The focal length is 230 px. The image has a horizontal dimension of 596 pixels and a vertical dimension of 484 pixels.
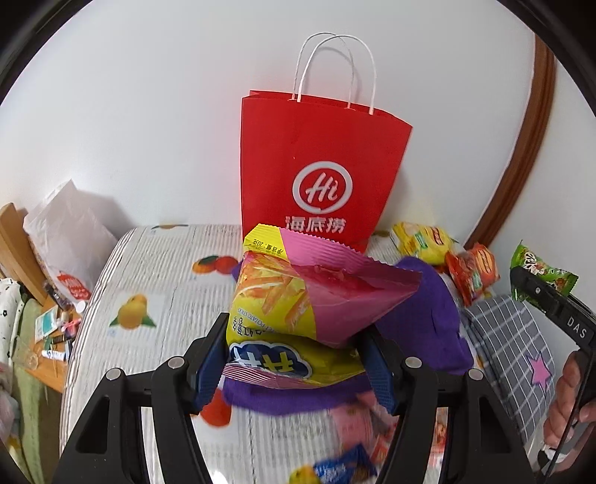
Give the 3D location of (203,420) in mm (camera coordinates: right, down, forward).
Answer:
(-105, 189, 203)

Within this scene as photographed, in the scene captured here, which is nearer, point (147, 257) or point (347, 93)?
point (347, 93)

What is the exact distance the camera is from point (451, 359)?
26.9cm

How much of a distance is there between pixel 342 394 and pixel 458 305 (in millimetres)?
327

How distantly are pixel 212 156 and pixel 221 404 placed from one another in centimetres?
38.5

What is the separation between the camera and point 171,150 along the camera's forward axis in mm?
337

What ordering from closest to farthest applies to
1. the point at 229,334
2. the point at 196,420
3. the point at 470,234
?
the point at 229,334
the point at 196,420
the point at 470,234

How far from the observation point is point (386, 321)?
1.093 ft

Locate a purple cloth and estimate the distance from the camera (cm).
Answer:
(428, 316), 34.3 cm

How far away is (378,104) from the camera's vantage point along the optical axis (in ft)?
1.028

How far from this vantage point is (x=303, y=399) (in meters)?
0.213

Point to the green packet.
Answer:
[540, 272]

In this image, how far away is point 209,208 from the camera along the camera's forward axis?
43.8 cm

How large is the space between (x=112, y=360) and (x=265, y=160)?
13.76 inches

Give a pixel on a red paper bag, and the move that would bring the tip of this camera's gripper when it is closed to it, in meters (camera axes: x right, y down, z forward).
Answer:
[316, 164], offset (0.029, -0.155, 0.144)

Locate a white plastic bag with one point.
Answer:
(70,230)

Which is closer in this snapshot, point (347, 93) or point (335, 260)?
point (335, 260)

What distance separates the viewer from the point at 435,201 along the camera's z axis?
0.479 metres

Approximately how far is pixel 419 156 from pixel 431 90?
0.148 metres

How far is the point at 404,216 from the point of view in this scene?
0.505 m

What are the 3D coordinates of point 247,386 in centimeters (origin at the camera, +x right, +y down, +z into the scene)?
(-4.9, 13.5, 21.2)
